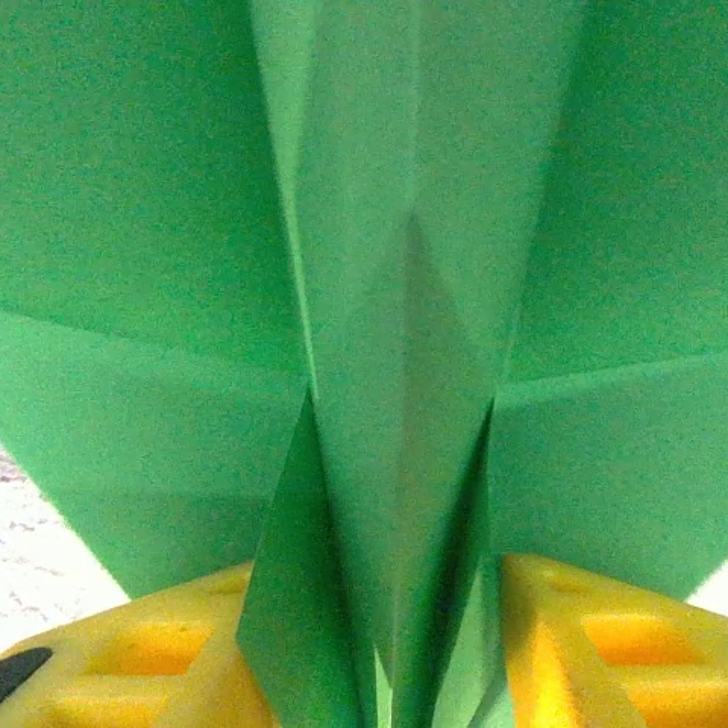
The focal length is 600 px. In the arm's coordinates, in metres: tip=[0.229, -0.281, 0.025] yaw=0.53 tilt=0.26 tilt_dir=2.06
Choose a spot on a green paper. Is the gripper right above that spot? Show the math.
Green paper: at (293, 630)
Spot straight below the gripper: (395, 588)
Gap right in the picture: about -0.015 m
Gap up in the picture: about -0.002 m
Picture right, in the arm's axes = (cos(yaw), sin(yaw)) = (cos(0.53), sin(0.53)) = (0.863, 0.506)
Picture up, in the arm's axes = (-sin(yaw), cos(yaw)) = (-0.506, 0.863)
Move = gap right * picture right + gap up * picture up = -0.015 * (0.863, 0.506) + (-0.002) * (-0.506, 0.863) = (-0.012, -0.009) m
Target = tip + move = (0.229, -0.281) + (-0.012, -0.009) = (0.217, -0.290) m
Length of the move = sqrt((-0.012)^2 + (-0.009)^2) = 0.015 m
Lined up (within 0.02 m)? 0.015 < 0.02, so yes
